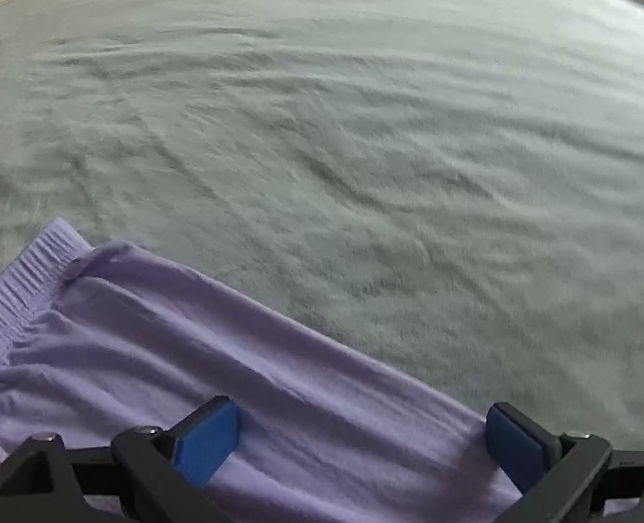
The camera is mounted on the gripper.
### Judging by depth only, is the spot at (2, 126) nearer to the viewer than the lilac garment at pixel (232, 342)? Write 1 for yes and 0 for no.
0

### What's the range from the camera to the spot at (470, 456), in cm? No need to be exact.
13 cm

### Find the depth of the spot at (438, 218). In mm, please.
227 mm

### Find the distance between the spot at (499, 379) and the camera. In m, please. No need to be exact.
0.16 m

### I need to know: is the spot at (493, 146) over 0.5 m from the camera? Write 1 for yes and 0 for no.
0

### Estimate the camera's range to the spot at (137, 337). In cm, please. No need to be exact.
15 cm

